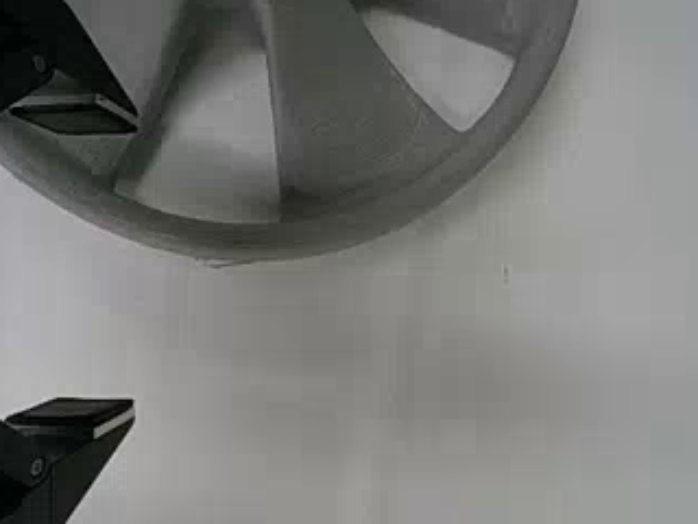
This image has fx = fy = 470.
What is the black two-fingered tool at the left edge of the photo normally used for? It is used for gripping and picking up objects.
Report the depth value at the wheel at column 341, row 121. 225 mm.
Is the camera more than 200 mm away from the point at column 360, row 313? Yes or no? Yes.
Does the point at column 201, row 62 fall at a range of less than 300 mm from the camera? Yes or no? Yes.
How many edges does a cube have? 12 edges
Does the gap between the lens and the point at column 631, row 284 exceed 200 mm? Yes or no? Yes.
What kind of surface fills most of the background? The background is a plain, smooth, pale grey or white surface.
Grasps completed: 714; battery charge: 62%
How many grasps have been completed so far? 714 grasps
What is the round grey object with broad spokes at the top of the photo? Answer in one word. Wheel
